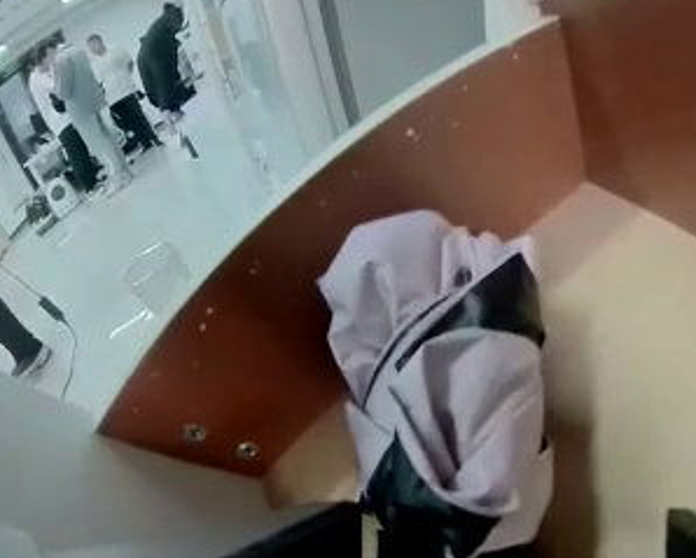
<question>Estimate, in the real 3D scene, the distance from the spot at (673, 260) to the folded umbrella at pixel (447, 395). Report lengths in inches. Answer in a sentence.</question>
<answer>Measured in 3D, the distance from the spot at (673, 260) to the folded umbrella at pixel (447, 395) is 5.1 in.</answer>
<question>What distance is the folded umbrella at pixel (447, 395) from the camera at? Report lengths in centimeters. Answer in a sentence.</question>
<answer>Measured from the camera, the folded umbrella at pixel (447, 395) is 8.6 cm away.</answer>
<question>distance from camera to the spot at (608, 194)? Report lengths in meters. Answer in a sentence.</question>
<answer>The distance from the camera to the spot at (608, 194) is 0.156 m.</answer>
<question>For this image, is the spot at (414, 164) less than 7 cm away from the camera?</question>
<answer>No.</answer>
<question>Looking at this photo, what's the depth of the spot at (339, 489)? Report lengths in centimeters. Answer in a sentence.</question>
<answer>From the viewpoint of this photo, the spot at (339, 489) is 16.1 cm away.</answer>
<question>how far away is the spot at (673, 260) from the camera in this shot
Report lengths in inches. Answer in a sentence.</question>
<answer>The spot at (673, 260) is at a depth of 4.5 in.</answer>
